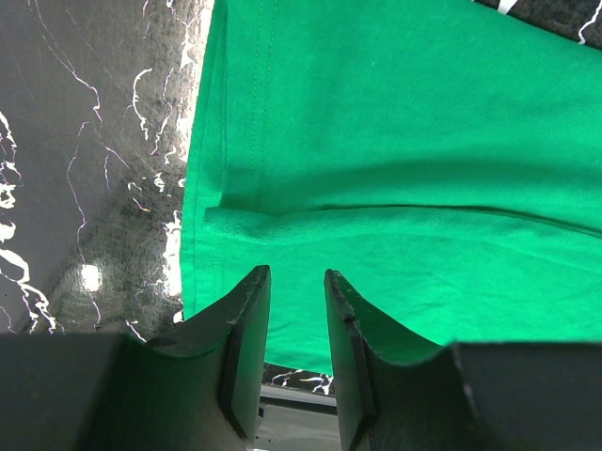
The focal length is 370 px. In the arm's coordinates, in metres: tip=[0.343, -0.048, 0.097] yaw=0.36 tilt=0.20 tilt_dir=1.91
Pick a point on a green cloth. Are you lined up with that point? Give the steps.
Green cloth: at (406, 146)
Where the gripper would land: (299, 179)
Error right in the image ≈ 0.057 m
Error up in the image ≈ 0.021 m
Image right, in the arm's axes = (cos(yaw), sin(yaw)) = (cos(0.36), sin(0.36)) = (0.936, 0.352)
Image up, in the arm's axes = (-sin(yaw), cos(yaw)) = (-0.352, 0.936)
Move = error right · image right + error up · image up = 0.057 · (0.936, 0.352) + 0.021 · (-0.352, 0.936) = (0.046, 0.040) m
Goal = tip + move = (0.343, -0.048) + (0.046, 0.040) = (0.389, -0.008) m
Length of the move = √(0.046² + 0.040²) = 0.061 m
Lined up (within 0.02 m)? 0.061 ≥ 0.02, so no
